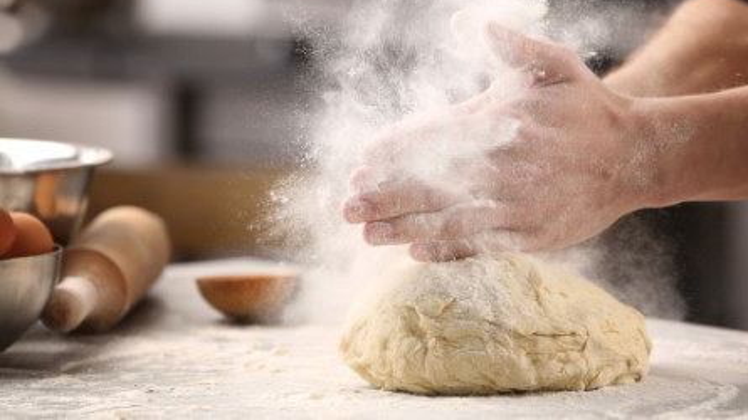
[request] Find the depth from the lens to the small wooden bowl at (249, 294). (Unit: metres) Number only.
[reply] 1.300
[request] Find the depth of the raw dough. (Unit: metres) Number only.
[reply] 1.099
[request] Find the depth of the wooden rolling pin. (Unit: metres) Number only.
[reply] 1.284
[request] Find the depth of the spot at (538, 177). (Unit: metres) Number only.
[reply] 1.111
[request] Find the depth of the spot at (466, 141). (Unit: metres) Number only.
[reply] 1.116
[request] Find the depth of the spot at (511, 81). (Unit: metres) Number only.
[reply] 1.120
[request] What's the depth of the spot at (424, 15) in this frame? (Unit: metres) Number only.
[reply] 1.185
